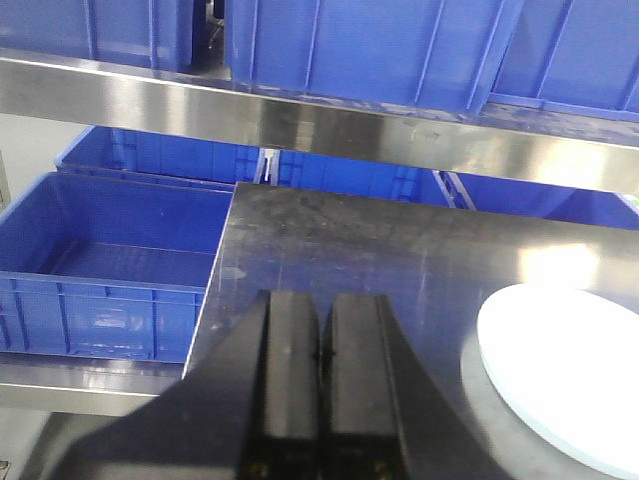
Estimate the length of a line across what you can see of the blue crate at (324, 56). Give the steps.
Real size ≈ 31.8 cm
Endpoints: (227, 56), (502, 56)
Apparent size = 502 − 227 = 275 px
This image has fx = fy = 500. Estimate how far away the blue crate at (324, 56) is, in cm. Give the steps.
Distance = focal length × real size / apparent size = 500 × 31.8 / 275 = 57.8 cm
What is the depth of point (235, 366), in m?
0.085
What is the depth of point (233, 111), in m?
0.535
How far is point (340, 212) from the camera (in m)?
0.551
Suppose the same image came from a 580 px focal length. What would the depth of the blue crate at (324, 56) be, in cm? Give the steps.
Distance = focal length × real size / apparent size = 580 × 31.8 / 275 = 67.1 cm
